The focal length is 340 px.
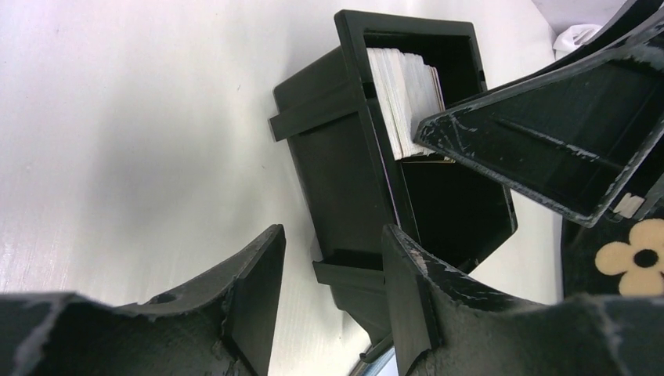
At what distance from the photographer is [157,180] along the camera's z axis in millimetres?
155

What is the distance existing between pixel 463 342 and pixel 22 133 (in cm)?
16.4

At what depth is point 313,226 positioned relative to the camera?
0.695 ft

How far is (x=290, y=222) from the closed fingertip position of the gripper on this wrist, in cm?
5.8

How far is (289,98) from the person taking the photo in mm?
183

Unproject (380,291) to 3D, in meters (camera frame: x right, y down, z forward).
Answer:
(0.021, 0.051, 0.169)

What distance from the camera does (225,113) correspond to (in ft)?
0.590

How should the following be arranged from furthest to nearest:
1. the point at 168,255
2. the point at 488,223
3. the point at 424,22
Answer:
the point at 488,223 > the point at 424,22 > the point at 168,255

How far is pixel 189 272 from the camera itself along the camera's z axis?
0.529 feet

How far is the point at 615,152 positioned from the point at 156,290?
19.7 centimetres

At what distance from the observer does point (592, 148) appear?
0.424ft

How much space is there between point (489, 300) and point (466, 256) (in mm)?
168

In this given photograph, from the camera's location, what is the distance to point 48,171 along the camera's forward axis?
130 millimetres

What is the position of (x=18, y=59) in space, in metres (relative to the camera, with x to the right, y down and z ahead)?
(-0.121, -0.049, 0.128)

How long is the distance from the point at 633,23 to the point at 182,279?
24.0cm

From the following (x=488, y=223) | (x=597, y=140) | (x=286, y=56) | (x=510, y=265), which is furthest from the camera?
(x=510, y=265)

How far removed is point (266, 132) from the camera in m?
0.195

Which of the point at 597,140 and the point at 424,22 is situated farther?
the point at 424,22

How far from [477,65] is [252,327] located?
0.654 feet

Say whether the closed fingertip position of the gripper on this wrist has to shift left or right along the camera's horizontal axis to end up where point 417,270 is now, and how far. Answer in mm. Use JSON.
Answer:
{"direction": "right", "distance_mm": 24}

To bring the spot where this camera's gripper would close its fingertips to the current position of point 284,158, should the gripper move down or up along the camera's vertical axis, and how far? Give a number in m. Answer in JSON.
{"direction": "up", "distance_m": 0.037}

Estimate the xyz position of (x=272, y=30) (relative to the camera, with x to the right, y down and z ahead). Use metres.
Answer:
(-0.040, -0.096, 0.203)

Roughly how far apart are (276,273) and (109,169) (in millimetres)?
88

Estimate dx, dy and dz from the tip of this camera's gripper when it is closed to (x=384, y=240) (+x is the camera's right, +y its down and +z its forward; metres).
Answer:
(0.021, 0.002, -0.012)

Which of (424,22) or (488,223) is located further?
(488,223)

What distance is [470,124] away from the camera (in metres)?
0.148

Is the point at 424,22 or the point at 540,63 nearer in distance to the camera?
the point at 424,22
